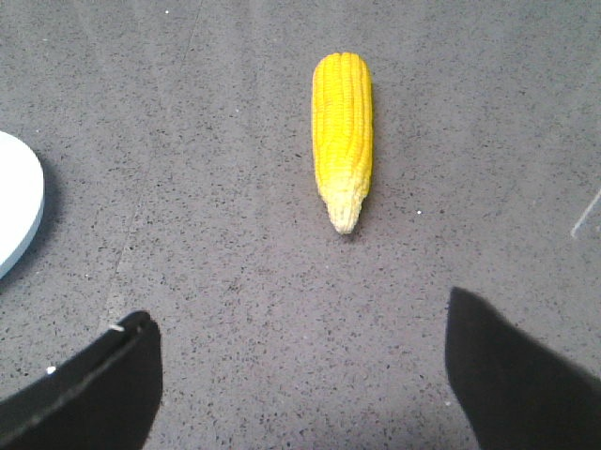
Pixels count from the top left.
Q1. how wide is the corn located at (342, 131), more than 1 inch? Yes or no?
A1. yes

